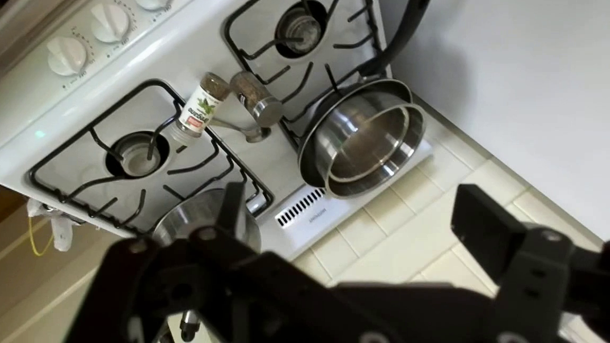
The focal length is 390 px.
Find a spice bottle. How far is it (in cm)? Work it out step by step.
Position in the image: (199, 109)
Edges: (186, 101), (212, 118)
Size in the image = √((212 - 186)² + (118 - 101)²) = 31 px
Actual size ≈ 4.4 cm
Distance = focal length × actual size / size in the image = 390 × 4.4 / 31 = 55.4 cm
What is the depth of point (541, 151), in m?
0.69
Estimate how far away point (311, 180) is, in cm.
74.9
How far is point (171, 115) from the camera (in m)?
0.60
